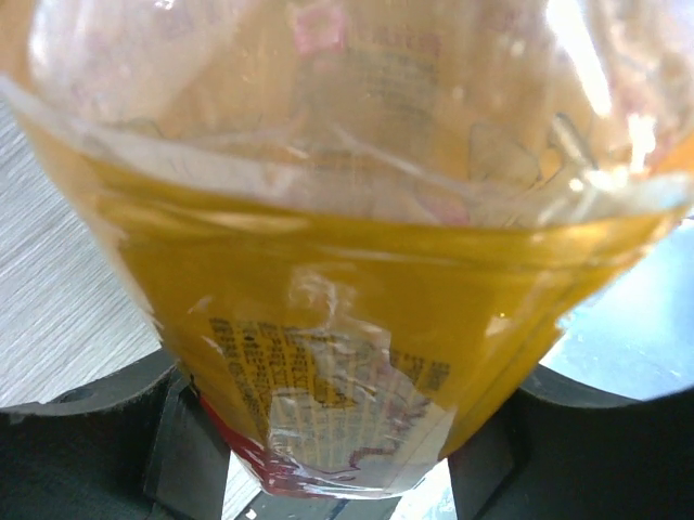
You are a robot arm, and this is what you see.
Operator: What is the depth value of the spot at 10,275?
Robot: ~25.0 centimeters.
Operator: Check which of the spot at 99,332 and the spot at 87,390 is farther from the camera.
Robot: The spot at 99,332.
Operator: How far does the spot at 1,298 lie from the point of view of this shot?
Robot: ~25.0 centimeters.
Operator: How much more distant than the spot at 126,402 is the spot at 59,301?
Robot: ~19.1 centimeters.
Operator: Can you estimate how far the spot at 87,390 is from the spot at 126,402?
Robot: ~1.5 centimeters.
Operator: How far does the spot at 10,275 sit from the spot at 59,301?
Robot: ~3.0 centimeters.
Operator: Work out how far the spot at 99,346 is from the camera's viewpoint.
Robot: ~26.9 centimeters.
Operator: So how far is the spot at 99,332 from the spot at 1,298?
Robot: ~5.6 centimeters.
